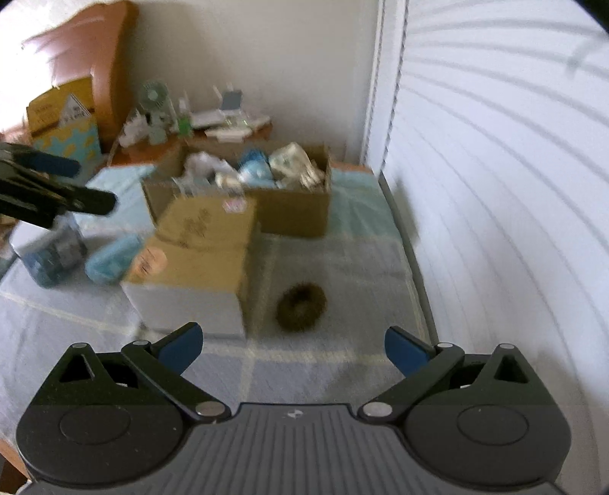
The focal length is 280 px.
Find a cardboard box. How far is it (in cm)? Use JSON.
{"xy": [189, 273], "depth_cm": 20.2}
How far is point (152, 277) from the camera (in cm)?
19.7
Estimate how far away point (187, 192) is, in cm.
29.6
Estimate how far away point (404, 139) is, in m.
0.382
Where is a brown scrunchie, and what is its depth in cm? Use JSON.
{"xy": [301, 306], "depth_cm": 24.8}
